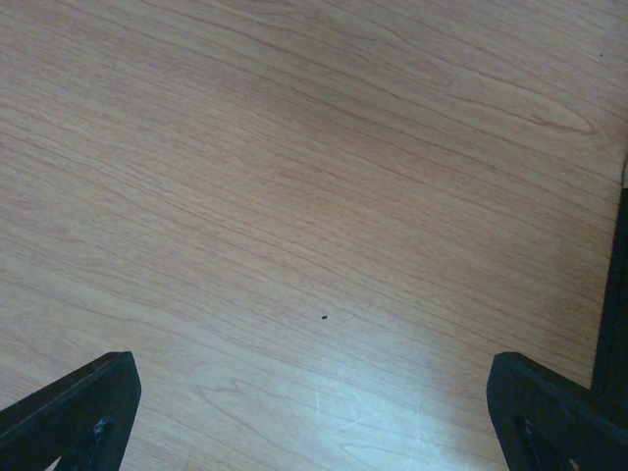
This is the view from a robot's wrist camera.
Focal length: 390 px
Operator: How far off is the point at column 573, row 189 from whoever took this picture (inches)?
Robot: 7.5 inches
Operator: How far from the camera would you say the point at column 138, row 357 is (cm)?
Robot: 20.9 centimetres
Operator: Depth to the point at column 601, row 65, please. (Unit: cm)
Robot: 18.3 centimetres
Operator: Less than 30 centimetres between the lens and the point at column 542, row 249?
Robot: Yes
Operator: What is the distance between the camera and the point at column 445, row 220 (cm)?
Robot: 19.4 centimetres
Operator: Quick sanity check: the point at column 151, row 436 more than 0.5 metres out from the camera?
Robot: No
